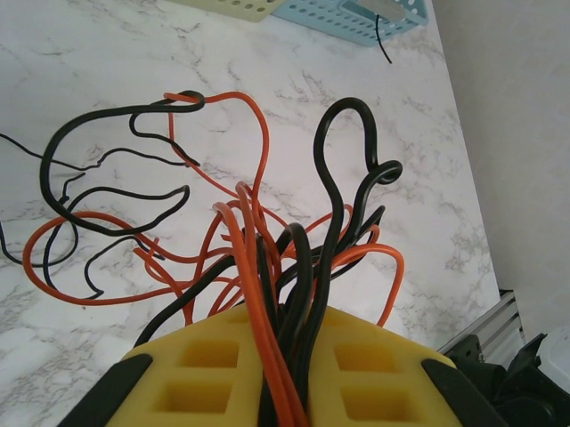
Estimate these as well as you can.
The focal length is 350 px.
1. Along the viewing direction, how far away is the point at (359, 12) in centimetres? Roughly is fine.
Approximately 39 centimetres
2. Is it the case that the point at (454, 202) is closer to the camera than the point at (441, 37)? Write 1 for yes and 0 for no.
1
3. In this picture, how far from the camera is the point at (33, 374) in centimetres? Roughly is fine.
Approximately 20 centimetres
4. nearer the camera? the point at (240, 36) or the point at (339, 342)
The point at (339, 342)
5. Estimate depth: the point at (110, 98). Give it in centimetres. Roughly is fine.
Approximately 25 centimetres
